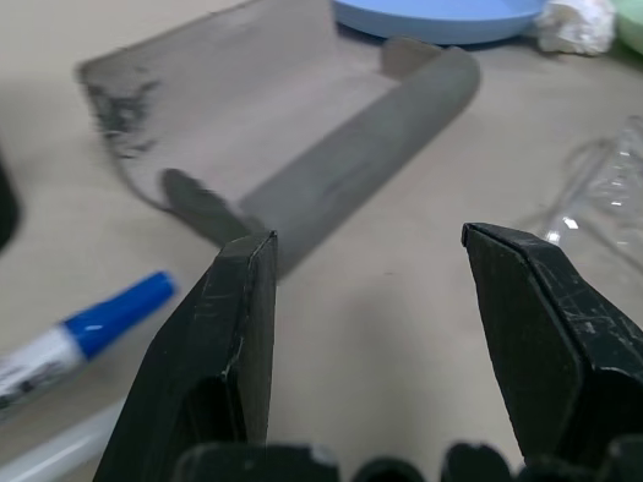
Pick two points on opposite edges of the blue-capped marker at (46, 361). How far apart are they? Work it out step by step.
Physical size ≈ 1.2 cm
Edge pixels: (32, 340), (58, 379)
Size in pixels = √((58 - 32)² + (379 - 340)²) = 47 px
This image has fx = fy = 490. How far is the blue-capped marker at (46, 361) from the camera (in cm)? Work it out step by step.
Distance from the camera = focal length × physical size / size in pixels = 490 × 1.2 / 47 = 12.5 cm
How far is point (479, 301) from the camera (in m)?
0.108
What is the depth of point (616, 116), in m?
0.229
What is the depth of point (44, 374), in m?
0.116
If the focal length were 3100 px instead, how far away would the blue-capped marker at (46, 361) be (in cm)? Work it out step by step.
Distance from the camera = focal length × physical size / size in pixels = 3100 × 1.2 / 47 = 79.1 cm
